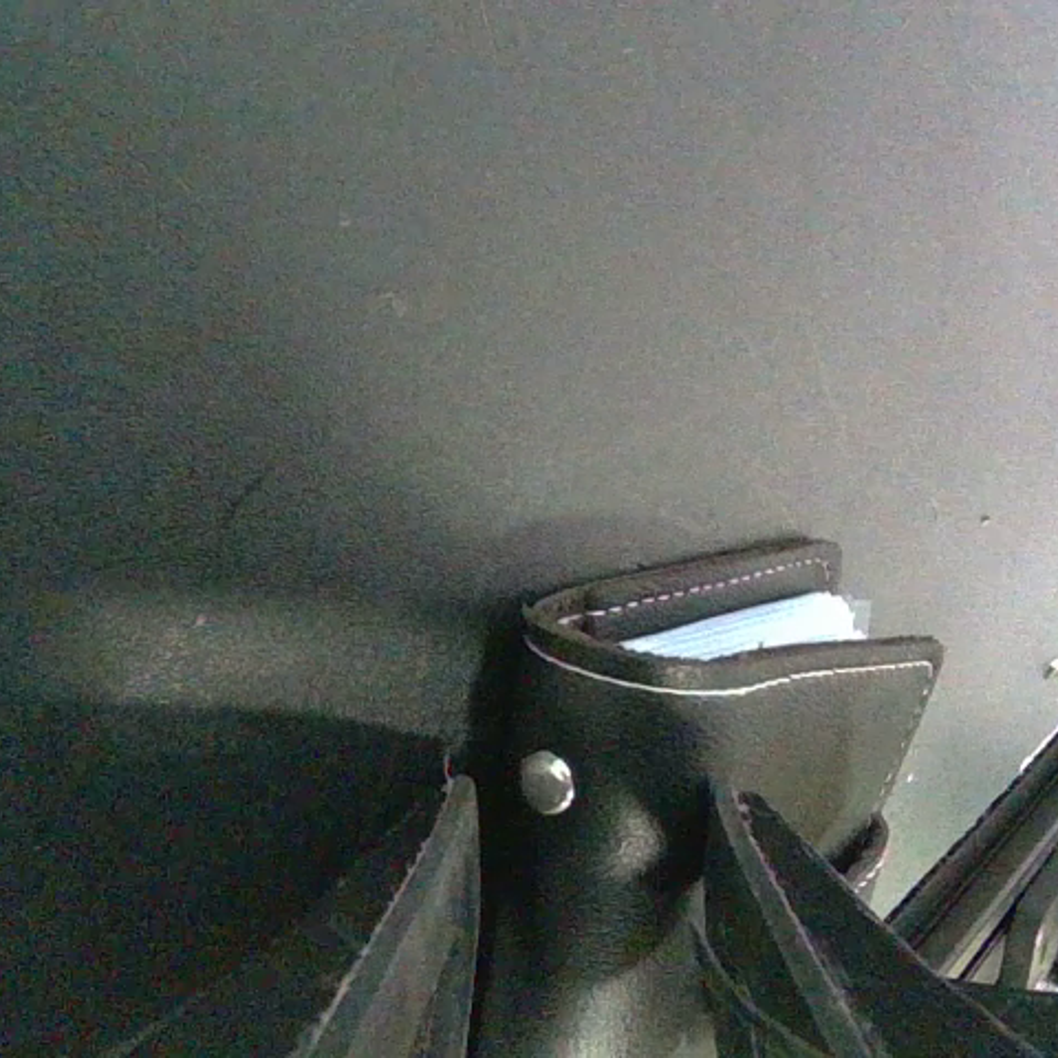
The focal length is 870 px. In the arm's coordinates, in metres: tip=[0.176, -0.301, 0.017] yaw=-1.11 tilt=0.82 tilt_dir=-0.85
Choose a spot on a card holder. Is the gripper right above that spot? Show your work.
Card holder: at (739, 715)
Going straight down, the gripper lands at: (591, 834)
Error right in the image ≈ 0.012 m
Error up in the image ≈ 0.014 m
Image right, in the arm's axes = (cos(yaw), sin(yaw)) = (cos(-1.11), sin(-1.11)) = (0.445, -0.896)
Image up, in the arm's axes = (-sin(yaw), cos(yaw)) = (0.896, 0.445)
Move = error right * image right + error up * image up = 0.012 * (0.445, -0.896) + 0.014 * (0.896, 0.445) = (0.018, -0.005) m
Goal = tip + move = (0.176, -0.301) + (0.018, -0.005) = (0.194, -0.306) m
Length of the move = sqrt(0.018^2 + (-0.005)^2) = 0.019 m
Lined up (within 0.02 m)? 0.019 < 0.02, so yes
